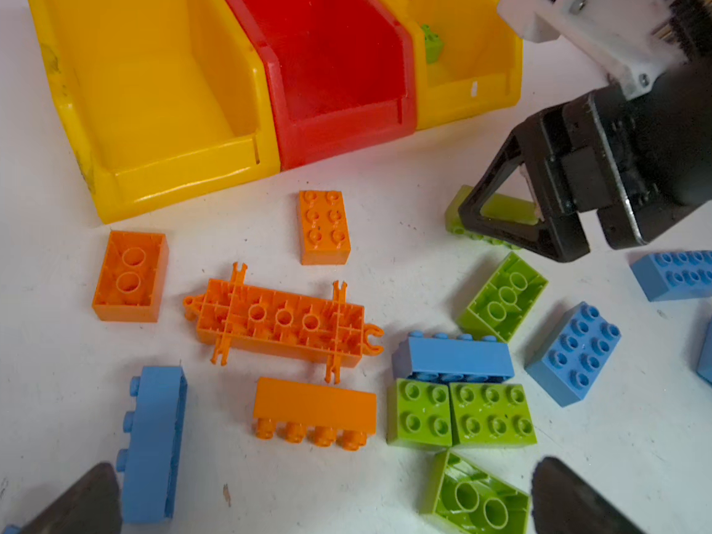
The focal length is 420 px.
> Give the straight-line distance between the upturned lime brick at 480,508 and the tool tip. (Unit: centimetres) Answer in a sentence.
Distance from the claw tips to the upturned lime brick at 480,508 is estimated at 16.6 cm.
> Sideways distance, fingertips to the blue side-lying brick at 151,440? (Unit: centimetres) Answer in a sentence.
Seen from the wrist camera, the blue side-lying brick at 151,440 is offset from the fingertips by 7.8 cm left.
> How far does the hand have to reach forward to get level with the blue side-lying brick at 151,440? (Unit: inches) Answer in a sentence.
In the pointing direction, the distance still to close between the jaws and the blue side-lying brick at 151,440 is 3.0 in.
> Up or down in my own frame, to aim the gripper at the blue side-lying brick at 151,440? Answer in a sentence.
In the end effector's frame, pointing straight at the blue side-lying brick at 151,440 requires the gripper to move down.
